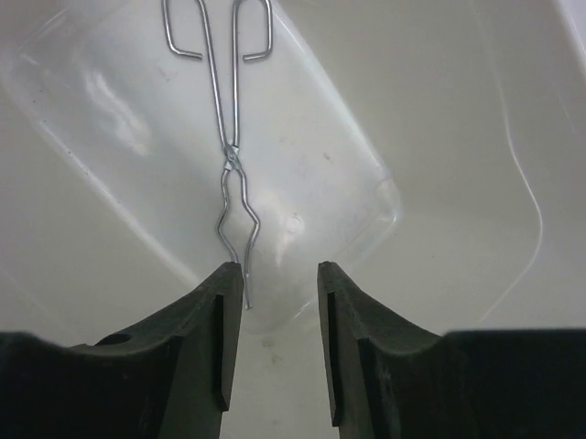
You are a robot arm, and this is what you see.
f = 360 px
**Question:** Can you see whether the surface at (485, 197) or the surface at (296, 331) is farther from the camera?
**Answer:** The surface at (296, 331) is more distant.

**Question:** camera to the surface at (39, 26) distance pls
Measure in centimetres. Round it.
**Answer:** Estimated at 23 cm.

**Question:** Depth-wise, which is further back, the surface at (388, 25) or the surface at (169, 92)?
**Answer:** The surface at (169, 92) lies farther out.

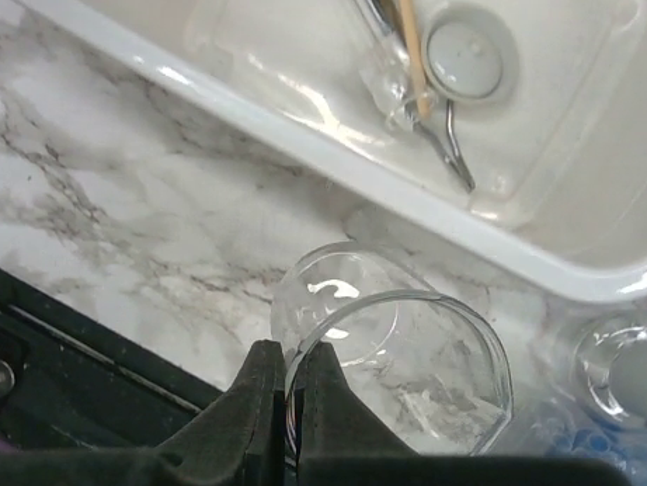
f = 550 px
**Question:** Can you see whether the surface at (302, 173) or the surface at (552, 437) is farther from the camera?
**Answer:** The surface at (302, 173) is more distant.

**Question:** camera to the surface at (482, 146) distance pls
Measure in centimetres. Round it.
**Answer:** Estimated at 38 cm.

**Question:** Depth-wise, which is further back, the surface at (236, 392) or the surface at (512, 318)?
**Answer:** The surface at (512, 318) lies farther out.

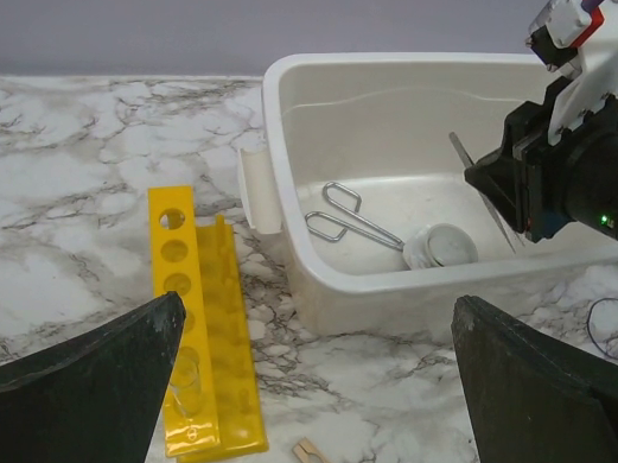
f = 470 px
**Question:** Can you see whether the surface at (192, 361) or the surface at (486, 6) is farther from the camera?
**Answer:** The surface at (486, 6) is more distant.

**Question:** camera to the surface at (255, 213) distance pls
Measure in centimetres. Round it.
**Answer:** Estimated at 37 cm.

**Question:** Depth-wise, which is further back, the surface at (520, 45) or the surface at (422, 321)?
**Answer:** The surface at (520, 45) lies farther out.

